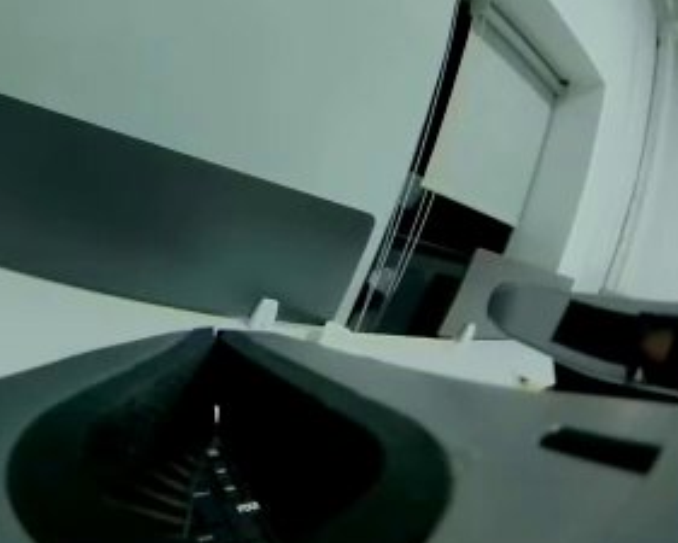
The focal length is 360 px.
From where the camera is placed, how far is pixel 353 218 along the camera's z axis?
662 millimetres

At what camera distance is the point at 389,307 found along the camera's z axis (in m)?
1.270

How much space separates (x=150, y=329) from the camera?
0.486 m

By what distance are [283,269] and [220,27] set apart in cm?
46.9

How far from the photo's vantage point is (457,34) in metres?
1.017

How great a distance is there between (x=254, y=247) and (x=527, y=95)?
50.89 inches

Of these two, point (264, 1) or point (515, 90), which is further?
point (515, 90)

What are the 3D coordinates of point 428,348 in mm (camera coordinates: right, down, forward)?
(208, 181, 920)

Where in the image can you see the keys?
(220, 500)

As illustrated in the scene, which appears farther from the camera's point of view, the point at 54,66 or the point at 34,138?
the point at 54,66

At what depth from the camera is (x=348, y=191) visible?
2.913 feet

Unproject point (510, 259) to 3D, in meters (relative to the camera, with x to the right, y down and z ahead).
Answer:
(0.466, -0.016, 1.040)

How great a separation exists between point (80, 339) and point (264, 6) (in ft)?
2.213

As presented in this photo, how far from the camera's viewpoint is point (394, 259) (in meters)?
1.130

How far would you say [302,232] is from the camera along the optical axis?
0.616 metres

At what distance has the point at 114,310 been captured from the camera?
0.471 m

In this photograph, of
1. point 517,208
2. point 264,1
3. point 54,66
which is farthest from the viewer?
point 517,208

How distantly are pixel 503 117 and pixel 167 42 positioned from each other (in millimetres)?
1182
